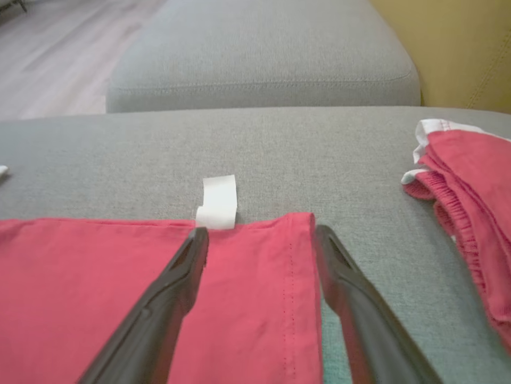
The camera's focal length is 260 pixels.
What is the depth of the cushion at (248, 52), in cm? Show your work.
True size ≈ 49.8 cm
Opposite edges: (122, 56), (404, 49)
Size in pixels = √((404 - 122)² + (56 - 49)²) = 282 px
Depth = focal length · true size / size in pixels = 260 · 49.8 / 282 = 45.9 cm
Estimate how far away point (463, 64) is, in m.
0.37
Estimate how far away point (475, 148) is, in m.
0.17
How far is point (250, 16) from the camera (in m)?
0.49
